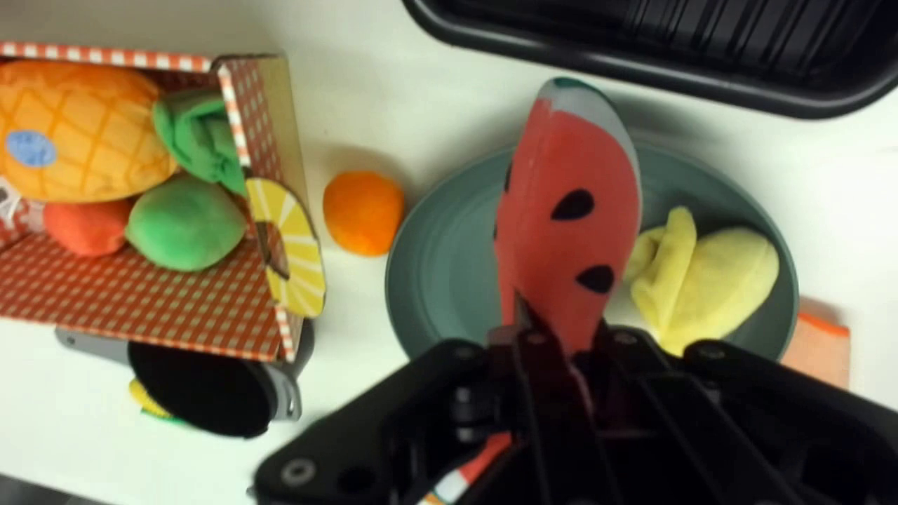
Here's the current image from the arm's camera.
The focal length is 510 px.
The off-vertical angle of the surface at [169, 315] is 10°.
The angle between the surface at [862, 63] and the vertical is 13°.
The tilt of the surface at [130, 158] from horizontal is 54°.
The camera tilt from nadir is 36°.
